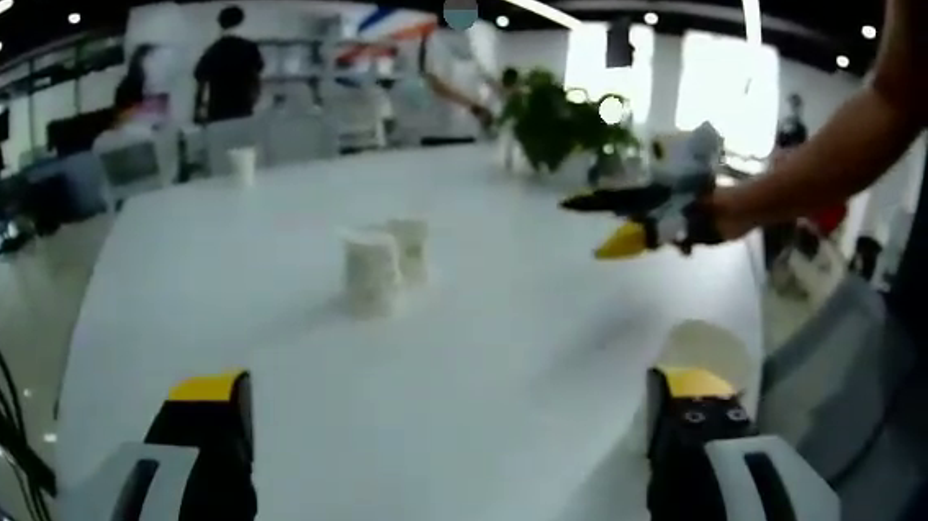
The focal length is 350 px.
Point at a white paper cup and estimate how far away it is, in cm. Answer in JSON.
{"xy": [409, 233], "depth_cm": 41.0}
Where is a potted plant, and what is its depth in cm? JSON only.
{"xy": [558, 126], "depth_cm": 79.3}
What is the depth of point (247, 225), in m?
0.573
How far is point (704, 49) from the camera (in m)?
3.426
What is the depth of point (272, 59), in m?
4.125
